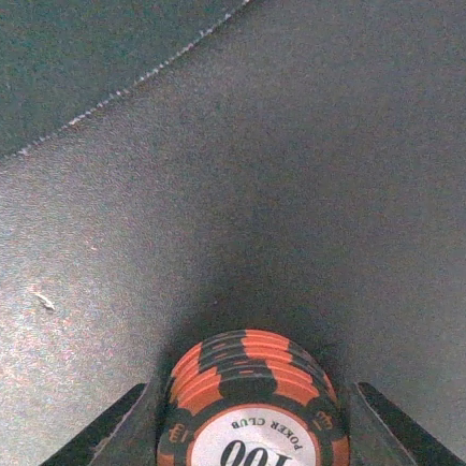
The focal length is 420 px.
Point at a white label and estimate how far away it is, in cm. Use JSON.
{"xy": [253, 456], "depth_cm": 8.4}
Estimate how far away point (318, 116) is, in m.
0.086
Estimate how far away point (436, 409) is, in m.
0.103
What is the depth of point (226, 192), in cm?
8.9
